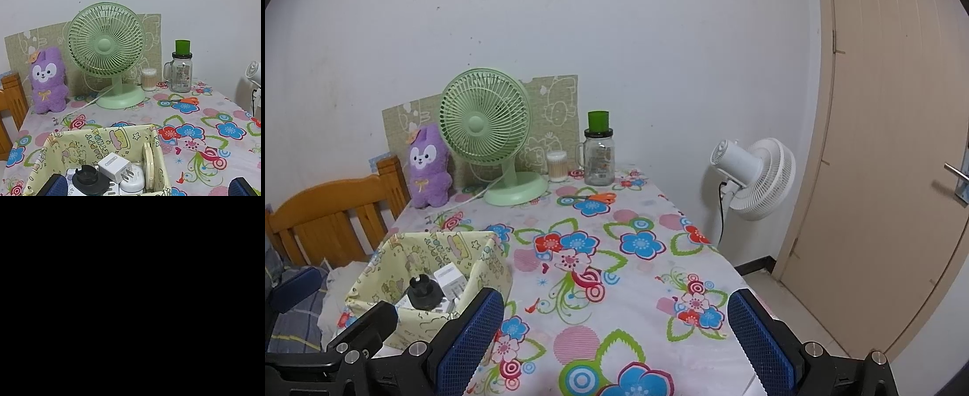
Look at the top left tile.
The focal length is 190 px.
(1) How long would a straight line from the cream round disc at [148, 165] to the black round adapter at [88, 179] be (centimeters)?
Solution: My estimate is 10.3 cm.
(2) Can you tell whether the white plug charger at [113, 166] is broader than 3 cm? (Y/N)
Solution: Y
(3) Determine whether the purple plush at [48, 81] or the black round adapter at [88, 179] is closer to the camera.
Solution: The black round adapter, I think.
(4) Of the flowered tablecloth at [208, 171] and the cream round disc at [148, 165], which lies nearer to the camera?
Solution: It looks like the cream round disc is nearer.
